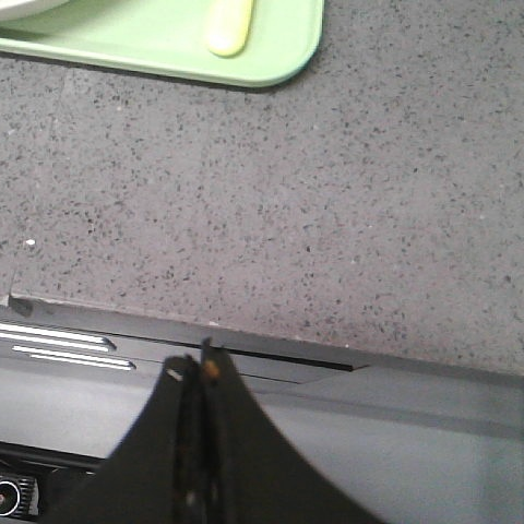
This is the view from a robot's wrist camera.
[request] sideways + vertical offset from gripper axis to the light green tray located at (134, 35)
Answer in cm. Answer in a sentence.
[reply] To center the light green tray located at (134, 35) on the tool axis, the gripper moves 3.4 centimetres to the left and 7.7 centimetres up.
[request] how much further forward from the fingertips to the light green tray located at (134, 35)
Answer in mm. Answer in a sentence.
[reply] Counting only the direction the gripper points, the light green tray located at (134, 35) is ahead of the jaw tips by 216 millimetres.
